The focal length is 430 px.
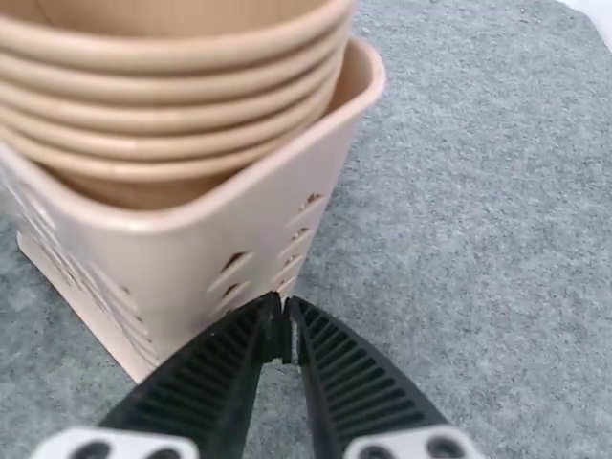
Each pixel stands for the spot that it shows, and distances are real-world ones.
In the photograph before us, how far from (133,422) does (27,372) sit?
0.155m

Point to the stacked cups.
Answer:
(172, 86)

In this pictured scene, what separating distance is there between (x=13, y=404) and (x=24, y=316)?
1.64 inches

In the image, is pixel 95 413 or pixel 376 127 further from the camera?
pixel 376 127

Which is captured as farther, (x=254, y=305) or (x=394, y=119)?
(x=394, y=119)

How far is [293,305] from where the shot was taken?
12.9 centimetres

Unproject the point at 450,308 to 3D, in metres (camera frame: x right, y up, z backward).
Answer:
(0.079, -0.046, -0.253)

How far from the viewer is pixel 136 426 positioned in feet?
0.257

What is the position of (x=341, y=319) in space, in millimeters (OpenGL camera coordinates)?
(15, -49, -236)

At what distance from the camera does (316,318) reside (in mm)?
120

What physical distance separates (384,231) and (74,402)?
0.189 metres

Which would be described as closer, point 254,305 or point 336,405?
point 336,405

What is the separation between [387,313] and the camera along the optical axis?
244 millimetres

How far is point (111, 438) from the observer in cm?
7.2

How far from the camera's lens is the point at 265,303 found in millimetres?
126

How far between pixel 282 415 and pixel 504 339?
0.133m

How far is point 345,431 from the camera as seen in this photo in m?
0.083

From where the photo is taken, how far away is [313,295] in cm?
24.2
